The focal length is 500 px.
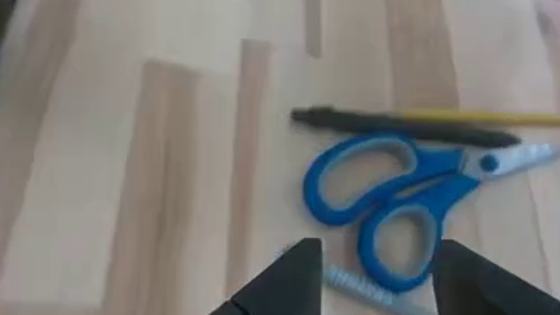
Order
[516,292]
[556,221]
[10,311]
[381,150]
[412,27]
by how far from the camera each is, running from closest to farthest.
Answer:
1. [516,292]
2. [10,311]
3. [381,150]
4. [556,221]
5. [412,27]

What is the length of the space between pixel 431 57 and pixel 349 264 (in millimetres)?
149

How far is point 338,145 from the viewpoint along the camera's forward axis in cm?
24.3

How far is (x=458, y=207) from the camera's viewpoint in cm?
25.8

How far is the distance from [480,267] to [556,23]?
1.179ft

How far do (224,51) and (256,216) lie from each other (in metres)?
0.087

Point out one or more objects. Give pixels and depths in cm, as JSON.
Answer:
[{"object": "black pen", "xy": [400, 122], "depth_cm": 26.3}, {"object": "pencil", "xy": [539, 121], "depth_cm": 30.8}, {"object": "grey pen", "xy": [377, 295], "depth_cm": 21.5}, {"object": "scissors", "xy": [400, 201], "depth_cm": 23.5}]

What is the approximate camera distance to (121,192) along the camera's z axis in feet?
0.673

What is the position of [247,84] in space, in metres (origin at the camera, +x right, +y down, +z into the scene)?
(-0.015, -0.036, 0.248)

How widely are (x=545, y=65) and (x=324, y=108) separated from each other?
0.637ft

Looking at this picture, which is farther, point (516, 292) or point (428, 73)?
point (428, 73)

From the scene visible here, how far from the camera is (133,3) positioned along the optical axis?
0.813ft

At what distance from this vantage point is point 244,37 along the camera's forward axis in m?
0.261

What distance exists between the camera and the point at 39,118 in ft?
0.682

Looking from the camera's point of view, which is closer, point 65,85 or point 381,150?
point 65,85

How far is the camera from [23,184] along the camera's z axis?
0.639 ft

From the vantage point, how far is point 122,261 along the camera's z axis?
193mm

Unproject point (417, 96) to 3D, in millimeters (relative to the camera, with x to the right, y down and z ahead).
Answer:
(80, -35, 284)
